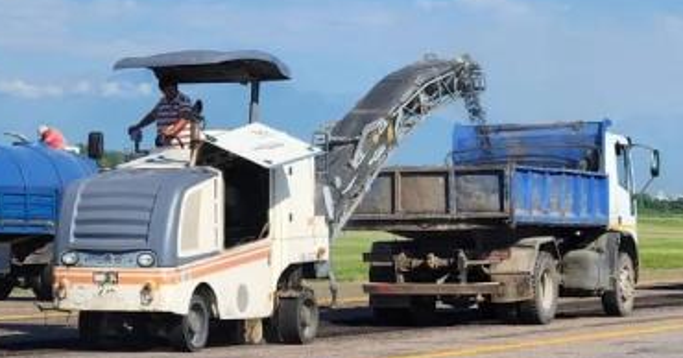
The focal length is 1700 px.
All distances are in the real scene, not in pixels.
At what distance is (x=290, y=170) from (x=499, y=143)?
309 inches

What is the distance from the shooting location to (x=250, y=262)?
19.7 metres

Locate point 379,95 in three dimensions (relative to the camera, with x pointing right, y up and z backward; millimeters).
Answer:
(609, 1351, -27399)

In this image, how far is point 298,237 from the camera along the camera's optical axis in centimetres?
2043

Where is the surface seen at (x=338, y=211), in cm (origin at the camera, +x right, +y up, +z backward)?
(-4, -47, -2466)

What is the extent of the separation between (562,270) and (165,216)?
9.56 meters

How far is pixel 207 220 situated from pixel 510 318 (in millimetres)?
8091

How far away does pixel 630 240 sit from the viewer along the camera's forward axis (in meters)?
27.7

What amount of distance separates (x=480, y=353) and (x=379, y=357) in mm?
1277

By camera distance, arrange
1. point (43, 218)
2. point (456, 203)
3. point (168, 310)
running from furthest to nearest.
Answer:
1. point (43, 218)
2. point (456, 203)
3. point (168, 310)

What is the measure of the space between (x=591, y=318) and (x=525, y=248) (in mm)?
2696

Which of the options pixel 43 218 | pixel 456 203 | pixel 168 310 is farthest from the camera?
pixel 43 218

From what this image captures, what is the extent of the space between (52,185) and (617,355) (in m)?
15.8

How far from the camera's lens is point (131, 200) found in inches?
731

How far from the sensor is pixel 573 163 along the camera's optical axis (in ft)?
89.3

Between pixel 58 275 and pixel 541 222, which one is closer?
pixel 58 275

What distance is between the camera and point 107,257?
18433mm

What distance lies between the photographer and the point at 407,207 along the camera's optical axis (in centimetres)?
2448

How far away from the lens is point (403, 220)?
24381 millimetres

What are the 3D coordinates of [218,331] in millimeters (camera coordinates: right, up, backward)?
(-1531, -1900, -21219)

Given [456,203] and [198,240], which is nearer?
[198,240]

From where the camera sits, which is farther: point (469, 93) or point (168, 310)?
point (469, 93)

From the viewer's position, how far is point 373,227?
24534 millimetres
